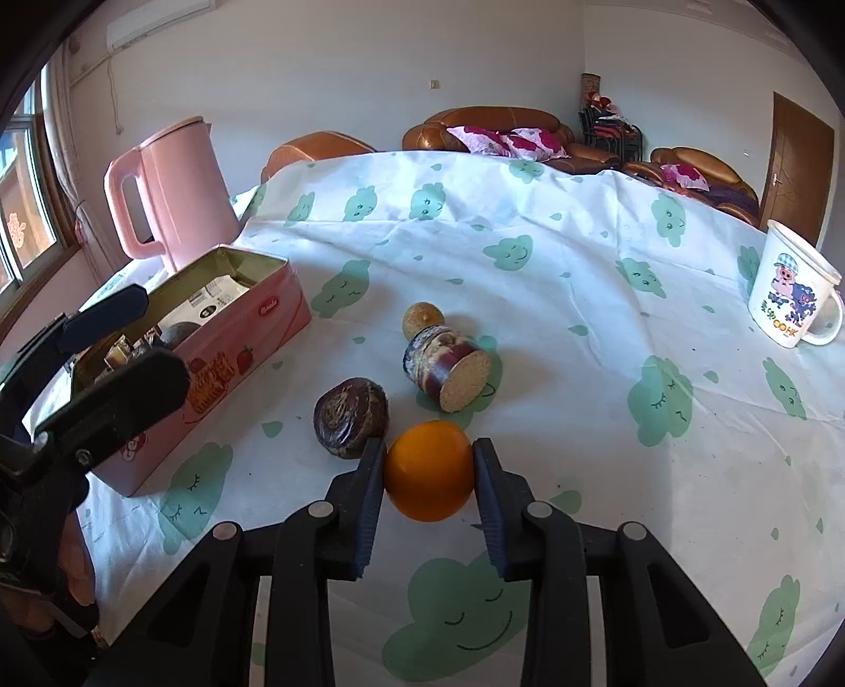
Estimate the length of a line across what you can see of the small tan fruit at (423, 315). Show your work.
Real span ≈ 2.4 cm
Opposite edges: (402, 327), (438, 308)
Span in pixels = sqrt((438 - 402)^2 + (327 - 308)^2) = 41 px
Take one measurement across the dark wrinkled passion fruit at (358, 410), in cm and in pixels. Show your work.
Real span ≈ 3.7 cm
Opposite edges: (320, 443), (383, 390)
Span in pixels = sqrt((383 - 320)^2 + (443 - 390)^2) = 82 px
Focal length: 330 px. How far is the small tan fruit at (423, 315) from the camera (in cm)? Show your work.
Distance = focal length * real span / span in pixels = 330 * 2.4 / 41 = 19.3 cm
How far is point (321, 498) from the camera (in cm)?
13.1
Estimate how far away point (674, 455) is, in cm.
12.0
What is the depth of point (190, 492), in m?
0.13
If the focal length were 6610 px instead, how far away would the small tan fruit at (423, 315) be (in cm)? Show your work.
Distance = focal length * real span / span in pixels = 6610 * 2.4 / 41 = 386.9 cm
